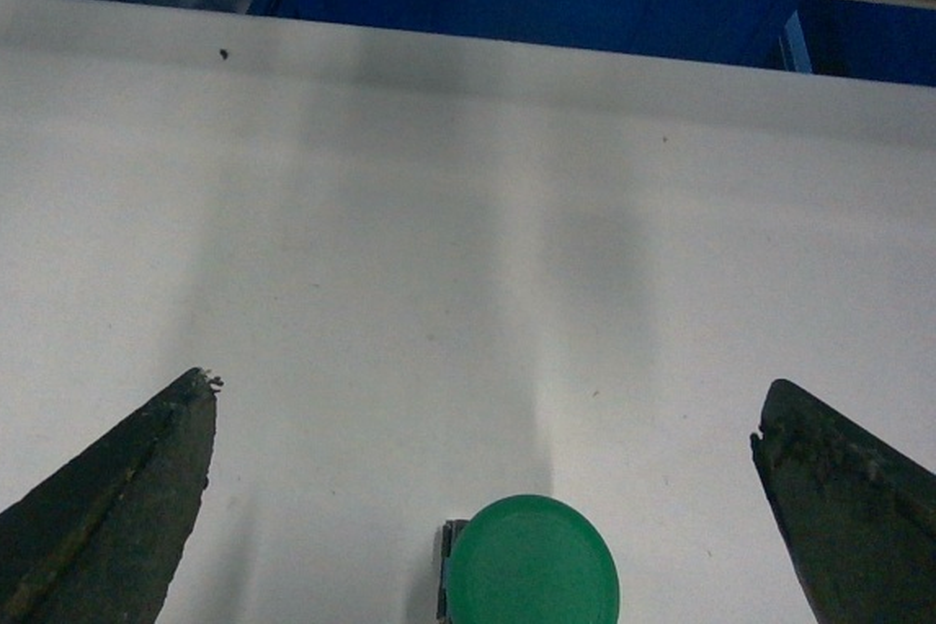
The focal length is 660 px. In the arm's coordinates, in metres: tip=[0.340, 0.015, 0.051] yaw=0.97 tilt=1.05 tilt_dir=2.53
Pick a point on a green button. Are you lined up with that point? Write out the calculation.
Green button: at (534, 559)
Going straight down, the gripper lands at: (448, 510)
Error right in the image ~ 0.016 m
Error up in the image ~ -0.019 m
Image right, in the arm's axes = (cos(yaw), sin(yaw)) = (cos(0.97), sin(0.97)) = (0.565, 0.825)
Image up, in the arm's axes = (-sin(yaw), cos(yaw)) = (-0.825, 0.565)
Move = error right * image right + error up * image up = 0.016 * (0.565, 0.825) + (-0.019) * (-0.825, 0.565) = (0.025, 0.002) m
Target = tip + move = (0.340, 0.015) + (0.025, 0.002) = (0.365, 0.017) m
Length of the move = sqrt(0.025**2 + 0.002**2) = 0.025 m
Lined up (within 0.02 m)? 0.025 >= 0.02, so no
